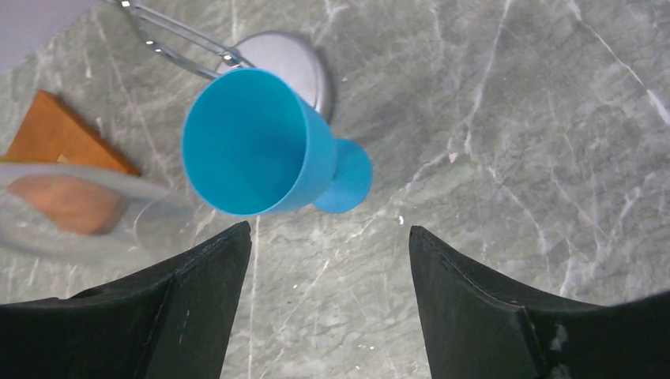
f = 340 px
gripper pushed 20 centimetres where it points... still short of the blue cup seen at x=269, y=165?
No.
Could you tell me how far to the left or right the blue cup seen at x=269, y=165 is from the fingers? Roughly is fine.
I'd say 5 centimetres left.
